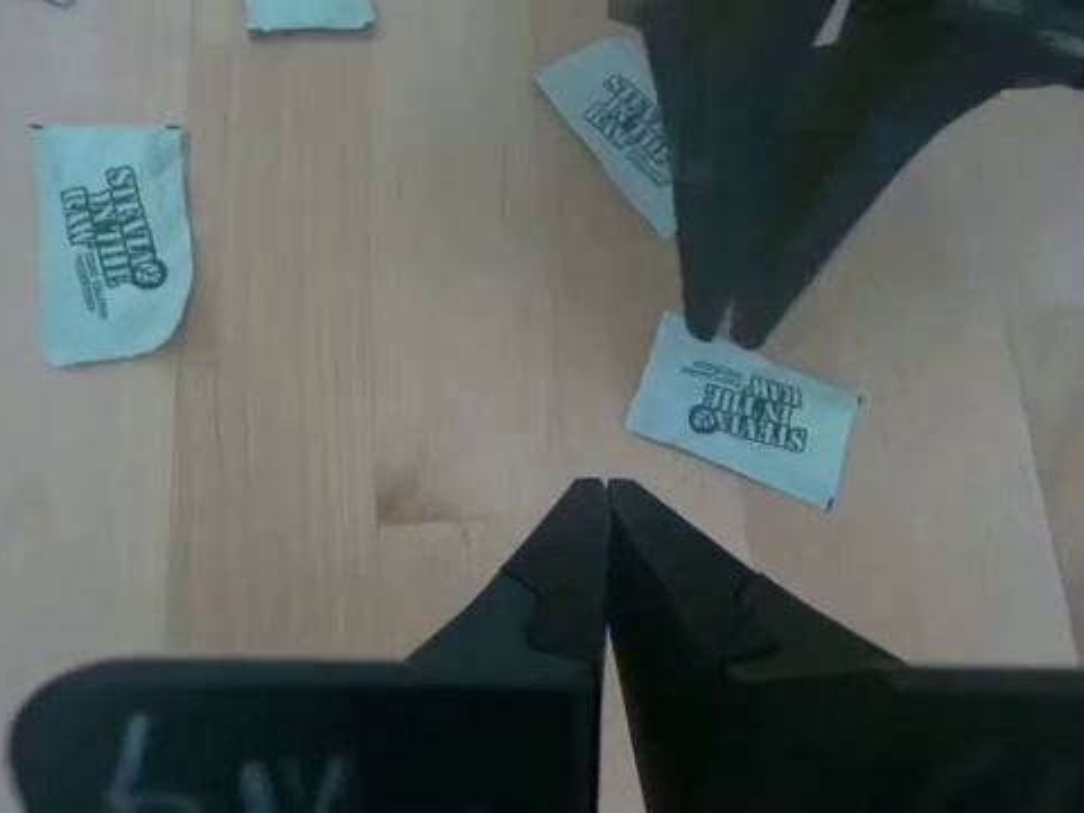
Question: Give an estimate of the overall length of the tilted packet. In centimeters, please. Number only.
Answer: 6.1

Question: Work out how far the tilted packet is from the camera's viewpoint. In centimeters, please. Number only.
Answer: 19.8

